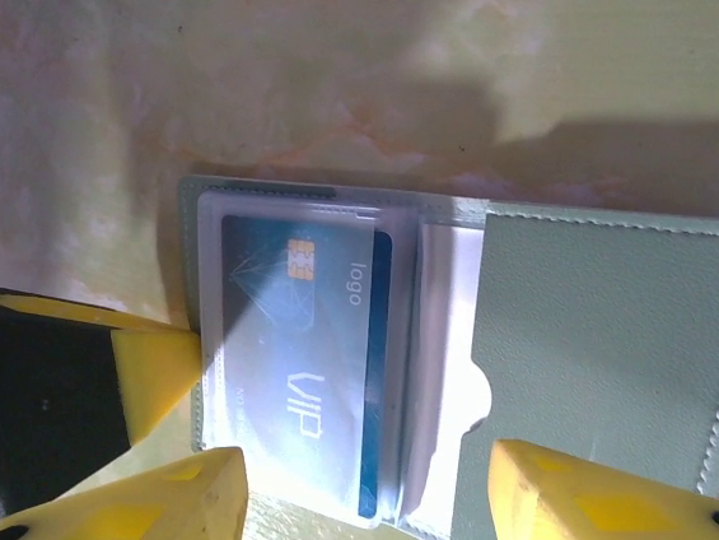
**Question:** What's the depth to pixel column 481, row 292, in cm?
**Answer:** 12.4

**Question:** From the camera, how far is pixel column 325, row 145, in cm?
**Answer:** 14.5

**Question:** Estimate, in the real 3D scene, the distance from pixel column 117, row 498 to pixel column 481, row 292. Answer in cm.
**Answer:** 8.9

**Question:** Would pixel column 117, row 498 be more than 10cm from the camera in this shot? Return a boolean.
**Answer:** false

